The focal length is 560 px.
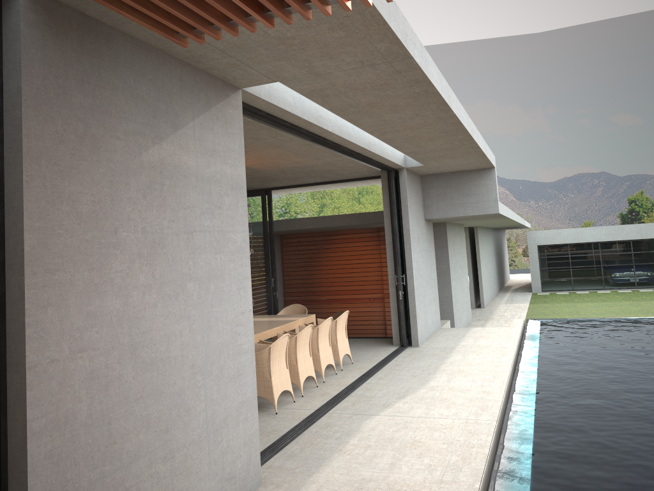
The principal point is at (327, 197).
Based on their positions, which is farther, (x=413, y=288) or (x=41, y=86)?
(x=413, y=288)

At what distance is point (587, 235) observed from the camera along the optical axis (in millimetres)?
24889

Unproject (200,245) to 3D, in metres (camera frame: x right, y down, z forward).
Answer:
(-0.91, 0.34, 4.06)

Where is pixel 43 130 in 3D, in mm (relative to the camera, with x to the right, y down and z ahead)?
(-1436, -340, 2854)

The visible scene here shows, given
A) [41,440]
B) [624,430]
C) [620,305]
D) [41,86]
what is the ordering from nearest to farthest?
[41,440] → [41,86] → [624,430] → [620,305]

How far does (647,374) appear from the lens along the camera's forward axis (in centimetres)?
724

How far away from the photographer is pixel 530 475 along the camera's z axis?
14.5ft

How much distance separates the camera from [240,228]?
4.61m

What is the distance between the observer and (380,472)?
15.3 feet

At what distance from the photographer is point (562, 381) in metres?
7.20

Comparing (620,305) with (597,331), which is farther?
(620,305)

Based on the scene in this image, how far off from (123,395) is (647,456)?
418 cm

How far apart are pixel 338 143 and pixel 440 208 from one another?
4.63 m

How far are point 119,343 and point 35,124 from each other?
4.22 ft

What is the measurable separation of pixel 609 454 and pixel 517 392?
209cm

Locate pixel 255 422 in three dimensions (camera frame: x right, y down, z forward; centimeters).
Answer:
(-58, 180, 454)

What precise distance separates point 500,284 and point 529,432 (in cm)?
2356

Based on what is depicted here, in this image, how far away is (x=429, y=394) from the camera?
22.9ft

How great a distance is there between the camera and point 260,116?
18.7 ft

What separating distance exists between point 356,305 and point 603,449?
10.6 m

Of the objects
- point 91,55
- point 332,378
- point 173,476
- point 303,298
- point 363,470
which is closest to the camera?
point 91,55

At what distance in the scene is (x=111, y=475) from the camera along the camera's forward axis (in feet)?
10.1

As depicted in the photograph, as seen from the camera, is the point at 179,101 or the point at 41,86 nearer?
the point at 41,86
